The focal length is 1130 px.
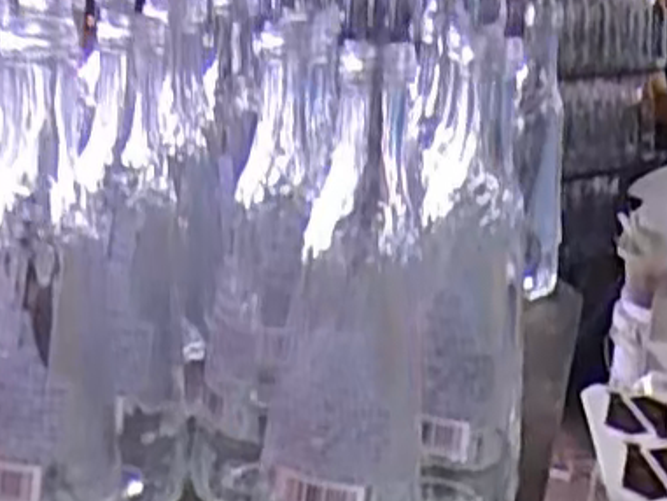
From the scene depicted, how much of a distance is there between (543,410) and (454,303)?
0.215 m

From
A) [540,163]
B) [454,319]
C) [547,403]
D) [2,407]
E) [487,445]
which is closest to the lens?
[2,407]

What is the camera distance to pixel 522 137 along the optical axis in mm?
975

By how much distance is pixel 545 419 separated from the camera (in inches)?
24.70

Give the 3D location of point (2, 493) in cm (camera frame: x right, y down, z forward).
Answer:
(-11.6, 8.5, 38.7)

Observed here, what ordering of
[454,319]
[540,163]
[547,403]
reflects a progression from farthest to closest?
[540,163] > [547,403] > [454,319]

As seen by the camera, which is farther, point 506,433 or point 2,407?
point 506,433

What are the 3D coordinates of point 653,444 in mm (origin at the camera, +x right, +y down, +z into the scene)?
(292, 177, 1029)

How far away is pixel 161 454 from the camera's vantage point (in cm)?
51.3

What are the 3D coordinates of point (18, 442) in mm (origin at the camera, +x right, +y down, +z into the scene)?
(-111, 67, 390)

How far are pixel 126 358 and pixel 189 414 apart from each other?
0.064 meters

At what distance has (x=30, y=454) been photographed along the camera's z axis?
391 mm

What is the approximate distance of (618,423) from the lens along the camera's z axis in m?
1.064

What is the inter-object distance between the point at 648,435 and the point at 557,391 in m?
0.395

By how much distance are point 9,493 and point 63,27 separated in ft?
0.528

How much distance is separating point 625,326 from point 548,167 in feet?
4.838

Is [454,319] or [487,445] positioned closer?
[454,319]

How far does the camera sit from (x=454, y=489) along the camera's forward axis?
1.710 feet

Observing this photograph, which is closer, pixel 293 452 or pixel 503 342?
pixel 293 452

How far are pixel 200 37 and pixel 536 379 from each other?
1.061 ft

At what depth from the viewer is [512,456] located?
521 millimetres

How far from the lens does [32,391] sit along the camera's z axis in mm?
383

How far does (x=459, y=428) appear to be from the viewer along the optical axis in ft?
1.536
